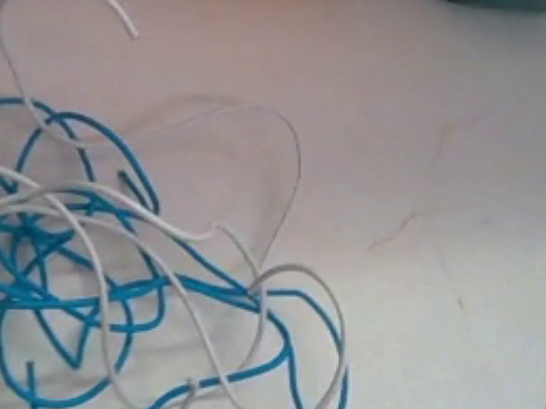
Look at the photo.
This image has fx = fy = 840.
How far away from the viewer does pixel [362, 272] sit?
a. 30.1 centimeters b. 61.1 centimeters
a.
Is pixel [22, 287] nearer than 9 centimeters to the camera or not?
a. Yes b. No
b.
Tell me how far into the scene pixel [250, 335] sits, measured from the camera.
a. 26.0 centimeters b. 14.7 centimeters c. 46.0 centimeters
a.
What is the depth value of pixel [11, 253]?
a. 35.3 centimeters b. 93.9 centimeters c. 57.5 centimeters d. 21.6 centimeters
d.
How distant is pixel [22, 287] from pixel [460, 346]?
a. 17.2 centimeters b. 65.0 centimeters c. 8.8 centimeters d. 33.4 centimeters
a.
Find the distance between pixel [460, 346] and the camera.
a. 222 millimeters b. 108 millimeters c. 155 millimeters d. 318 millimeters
d.
